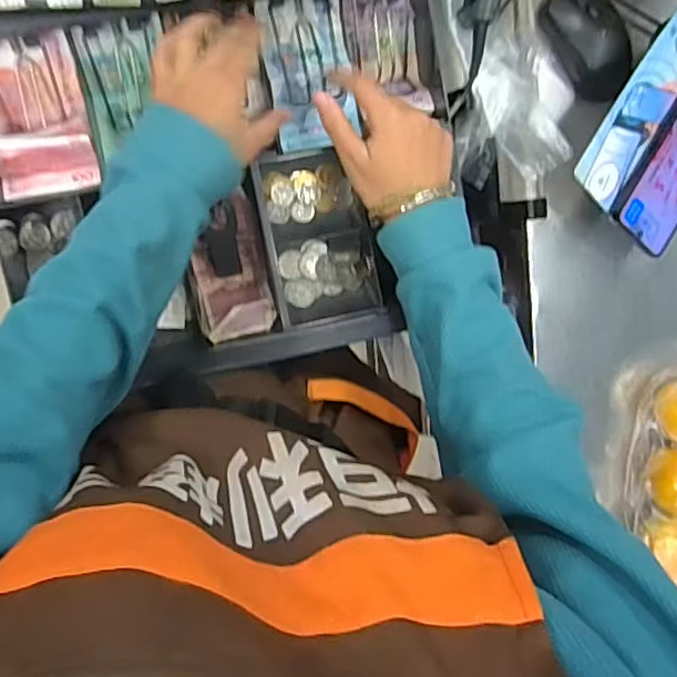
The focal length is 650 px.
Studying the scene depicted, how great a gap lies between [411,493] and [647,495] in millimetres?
404

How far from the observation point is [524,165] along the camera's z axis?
0.59m

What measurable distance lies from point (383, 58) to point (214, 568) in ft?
1.43

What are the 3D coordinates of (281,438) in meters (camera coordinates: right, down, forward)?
(-0.032, 0.053, 0.368)

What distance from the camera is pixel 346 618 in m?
0.27

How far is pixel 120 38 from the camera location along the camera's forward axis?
48.6 cm

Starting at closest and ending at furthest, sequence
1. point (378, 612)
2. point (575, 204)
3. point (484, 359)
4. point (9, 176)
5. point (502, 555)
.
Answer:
1. point (378, 612)
2. point (502, 555)
3. point (484, 359)
4. point (9, 176)
5. point (575, 204)

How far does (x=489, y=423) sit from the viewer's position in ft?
1.41

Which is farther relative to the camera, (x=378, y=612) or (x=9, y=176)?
(x=9, y=176)

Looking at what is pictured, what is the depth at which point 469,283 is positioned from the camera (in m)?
0.45

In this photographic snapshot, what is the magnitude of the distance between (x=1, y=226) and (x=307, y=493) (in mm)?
362

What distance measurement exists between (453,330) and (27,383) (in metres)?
0.26

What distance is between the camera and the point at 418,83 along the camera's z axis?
55.1cm

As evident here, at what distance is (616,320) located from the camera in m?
0.66

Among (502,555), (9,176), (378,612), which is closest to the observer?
(378,612)

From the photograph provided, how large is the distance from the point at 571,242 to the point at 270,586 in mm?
481

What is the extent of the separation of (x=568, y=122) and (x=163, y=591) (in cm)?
54.5

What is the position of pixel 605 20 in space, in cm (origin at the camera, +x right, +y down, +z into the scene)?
(24.6, -29.6, 57.7)

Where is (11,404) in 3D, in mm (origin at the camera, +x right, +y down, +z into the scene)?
(-174, 33, 345)

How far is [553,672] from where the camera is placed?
27.2 centimetres

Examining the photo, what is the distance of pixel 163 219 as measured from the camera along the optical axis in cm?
40.0

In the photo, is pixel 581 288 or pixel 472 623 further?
pixel 581 288
